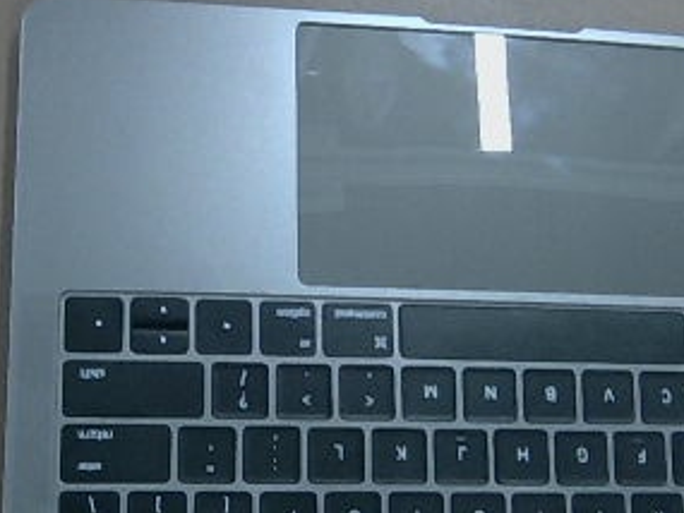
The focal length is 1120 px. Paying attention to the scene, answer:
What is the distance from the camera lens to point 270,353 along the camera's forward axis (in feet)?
1.083

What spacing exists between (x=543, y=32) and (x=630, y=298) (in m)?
0.092

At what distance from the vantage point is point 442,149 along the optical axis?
1.175 ft

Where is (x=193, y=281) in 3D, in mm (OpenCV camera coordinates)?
(-44, 7, 331)

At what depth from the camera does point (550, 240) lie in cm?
35.9

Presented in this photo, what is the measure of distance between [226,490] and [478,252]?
0.353 ft

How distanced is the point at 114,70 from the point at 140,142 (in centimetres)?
2.4

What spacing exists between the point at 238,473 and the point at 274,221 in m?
0.077

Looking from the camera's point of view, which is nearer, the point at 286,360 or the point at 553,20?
the point at 286,360

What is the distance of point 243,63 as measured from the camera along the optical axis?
350mm

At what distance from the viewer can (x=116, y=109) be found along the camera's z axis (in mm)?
339

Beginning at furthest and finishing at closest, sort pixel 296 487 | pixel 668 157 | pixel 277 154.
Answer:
pixel 668 157, pixel 277 154, pixel 296 487

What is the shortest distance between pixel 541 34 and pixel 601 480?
145 mm

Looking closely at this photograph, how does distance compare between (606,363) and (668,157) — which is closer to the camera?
(606,363)

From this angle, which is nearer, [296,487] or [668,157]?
[296,487]

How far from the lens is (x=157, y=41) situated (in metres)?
0.346

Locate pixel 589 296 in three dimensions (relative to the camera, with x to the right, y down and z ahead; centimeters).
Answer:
(7.7, 1.3, 35.7)

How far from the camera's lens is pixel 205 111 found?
0.344 m

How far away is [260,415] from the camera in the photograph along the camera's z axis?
0.325 m

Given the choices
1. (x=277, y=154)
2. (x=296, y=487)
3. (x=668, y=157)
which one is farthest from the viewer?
(x=668, y=157)

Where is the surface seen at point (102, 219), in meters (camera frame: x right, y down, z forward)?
(-0.072, -0.011, 0.330)

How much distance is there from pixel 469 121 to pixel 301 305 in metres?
0.083

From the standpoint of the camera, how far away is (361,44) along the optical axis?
1.182 feet
